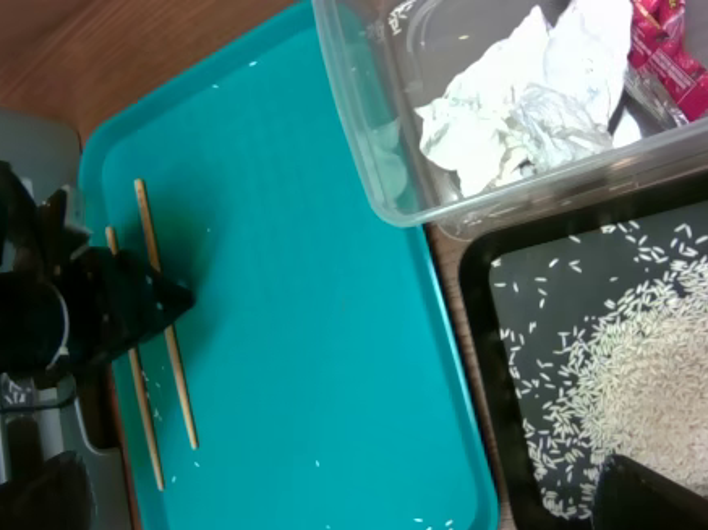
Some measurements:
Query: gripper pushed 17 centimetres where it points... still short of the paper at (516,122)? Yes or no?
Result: Yes
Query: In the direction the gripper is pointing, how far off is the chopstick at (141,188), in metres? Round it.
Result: To be level with the chopstick at (141,188), the gripper must still advance 0.39 metres.
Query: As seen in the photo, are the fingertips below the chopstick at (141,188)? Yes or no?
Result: Yes.
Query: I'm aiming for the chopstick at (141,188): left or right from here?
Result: Horizontally, the chopstick at (141,188) is offset from the gripper to the left.
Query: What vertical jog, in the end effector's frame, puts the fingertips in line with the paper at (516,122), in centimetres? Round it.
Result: The TCP, moving up or down in the gripper frame to center on the paper at (516,122), needs to go 3 centimetres up.
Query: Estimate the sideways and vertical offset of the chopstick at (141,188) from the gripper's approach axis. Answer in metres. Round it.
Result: To line the gripper up with the chopstick at (141,188) in its own frame, it should move 0.18 metres left and 0.04 metres down.
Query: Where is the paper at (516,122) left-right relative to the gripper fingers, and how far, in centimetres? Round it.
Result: Measured left/right from the fingertips, the paper at (516,122) sits 10 centimetres right.
